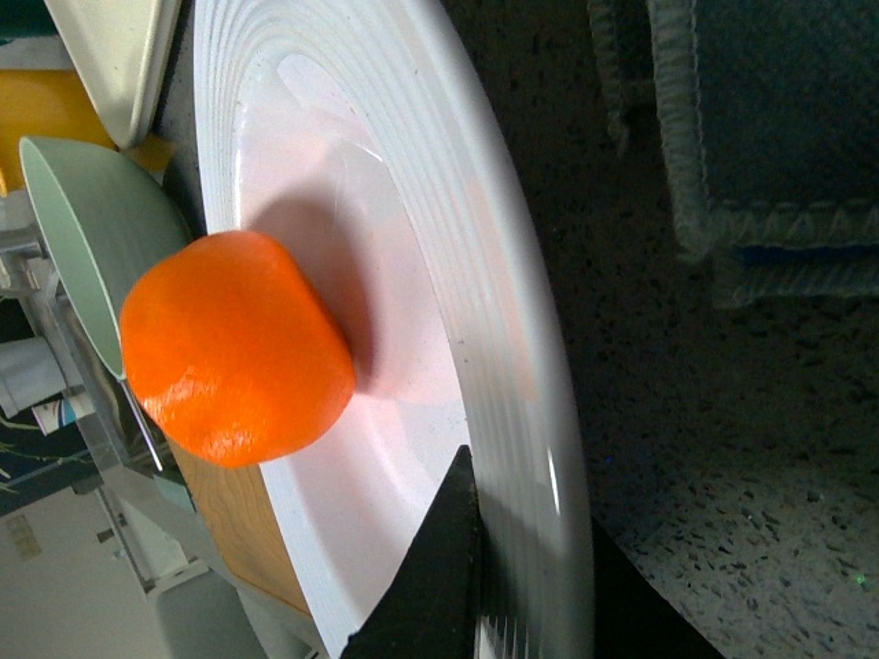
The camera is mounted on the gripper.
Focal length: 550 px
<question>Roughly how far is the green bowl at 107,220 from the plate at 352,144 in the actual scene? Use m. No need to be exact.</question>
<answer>0.21</answer>
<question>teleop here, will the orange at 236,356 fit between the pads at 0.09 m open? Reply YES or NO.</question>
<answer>YES</answer>
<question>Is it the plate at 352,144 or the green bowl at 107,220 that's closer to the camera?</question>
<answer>plate</answer>
